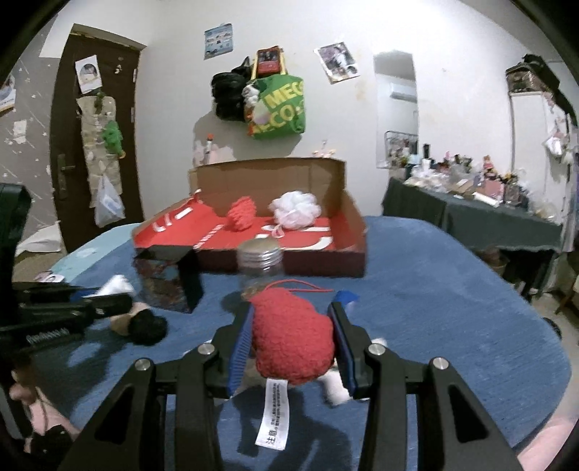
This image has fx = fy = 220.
[INFO] the red plush seen at [293, 341] camera range: 9.3 cm
[INFO] pixel [395, 350] depth: 16.7 cm
[INFO] camera-to-pixel [325, 80] distance: 103.2 cm
[INFO] estimated 3D distance, the red plush seen at [293, 341] to pixel [287, 200]: 37.1 cm
